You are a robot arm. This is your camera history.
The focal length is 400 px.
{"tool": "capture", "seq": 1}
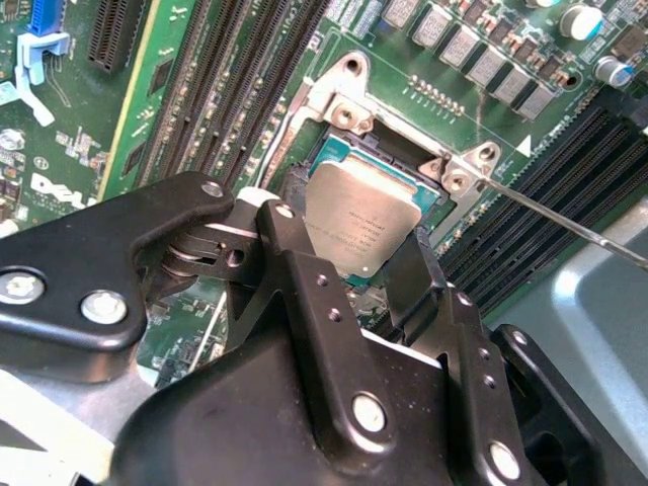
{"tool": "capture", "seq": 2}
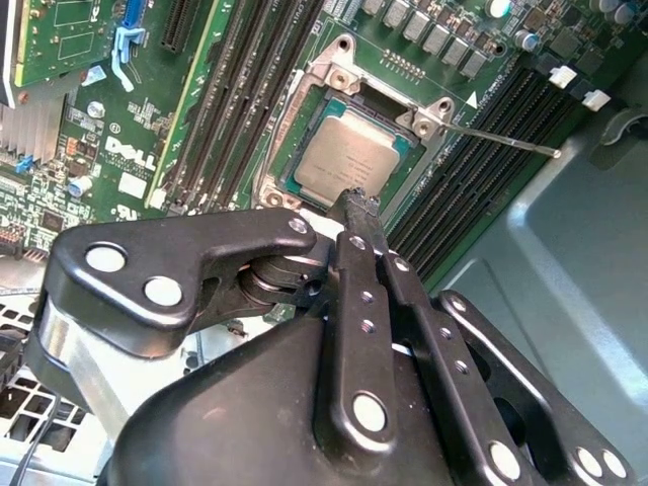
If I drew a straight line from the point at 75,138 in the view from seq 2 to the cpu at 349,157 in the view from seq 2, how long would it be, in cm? 14.1 centimeters
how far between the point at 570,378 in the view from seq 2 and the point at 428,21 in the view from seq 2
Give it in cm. 15.2 centimeters
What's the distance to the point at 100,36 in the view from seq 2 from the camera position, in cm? 15.3 centimeters
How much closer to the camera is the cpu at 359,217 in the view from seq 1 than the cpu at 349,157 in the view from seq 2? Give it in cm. 5.1 centimeters
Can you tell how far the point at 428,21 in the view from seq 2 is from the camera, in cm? 16.7 centimeters
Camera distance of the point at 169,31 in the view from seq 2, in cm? 16.8 centimeters
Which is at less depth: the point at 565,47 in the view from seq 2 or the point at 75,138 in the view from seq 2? The point at 565,47 in the view from seq 2
